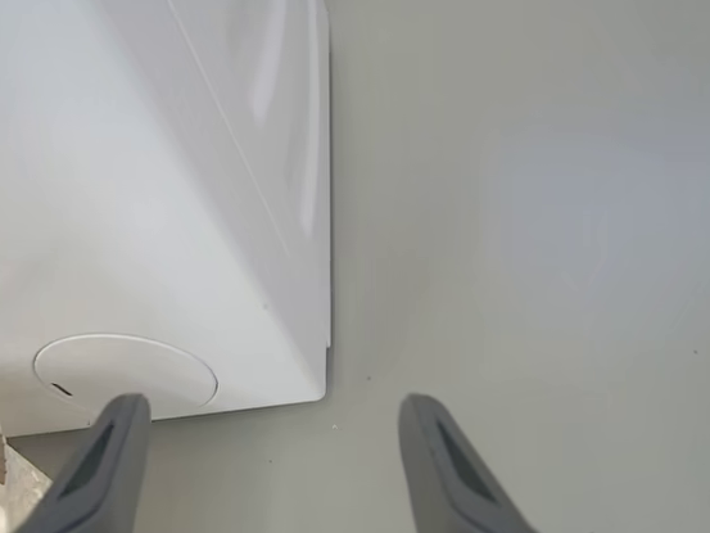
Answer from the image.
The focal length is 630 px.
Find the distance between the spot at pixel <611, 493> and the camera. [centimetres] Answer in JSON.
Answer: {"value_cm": 33}
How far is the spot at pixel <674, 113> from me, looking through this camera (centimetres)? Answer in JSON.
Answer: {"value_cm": 48}
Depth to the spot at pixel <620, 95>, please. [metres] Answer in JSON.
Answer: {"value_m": 0.51}
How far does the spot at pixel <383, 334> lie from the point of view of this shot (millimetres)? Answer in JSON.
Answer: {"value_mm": 423}
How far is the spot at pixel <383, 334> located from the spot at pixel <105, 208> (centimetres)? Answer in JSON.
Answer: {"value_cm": 23}
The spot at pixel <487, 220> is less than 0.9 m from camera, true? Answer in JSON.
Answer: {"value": true}
